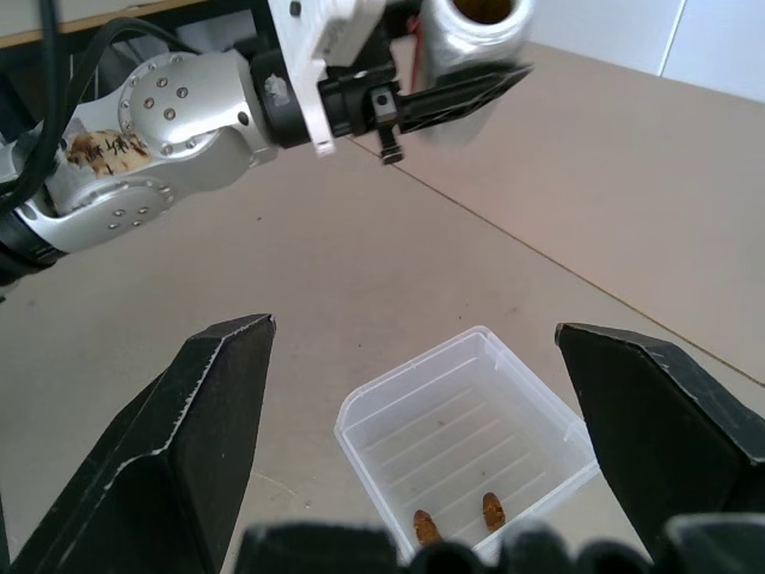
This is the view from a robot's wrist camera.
### For a two-finger grasp, how wide is the box near <460, 425>? Use centimetres.
12.0

### What distance separates the box near <460, 425> from the camera? Use centimetres.
28.4

